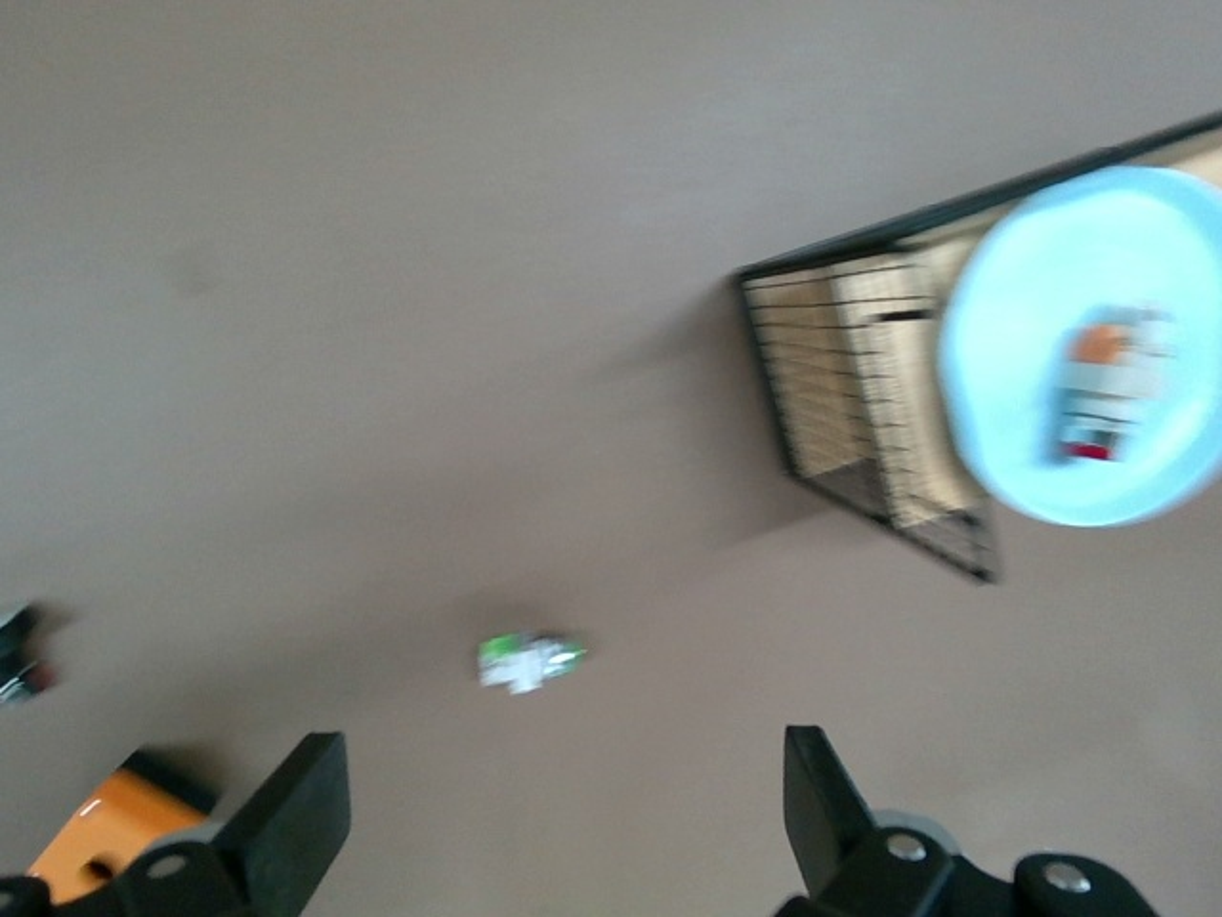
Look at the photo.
> closer to camera: the green-capped switch or the red button? Return JSON.
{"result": "red button"}
> Depth estimate for the light-blue plate, please. (in centimeters) Return JSON.
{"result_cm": 38.6}
> Next: overall length of the green-capped switch. (in centimeters) Return JSON.
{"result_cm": 7.2}
> Tell me how far into the scene the orange block sits, measured from the camera. (in centimeters) Return JSON.
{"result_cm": 48.0}
> Looking at the green-capped switch, how wide is it (centimeters)? Return JSON.
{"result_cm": 3.9}
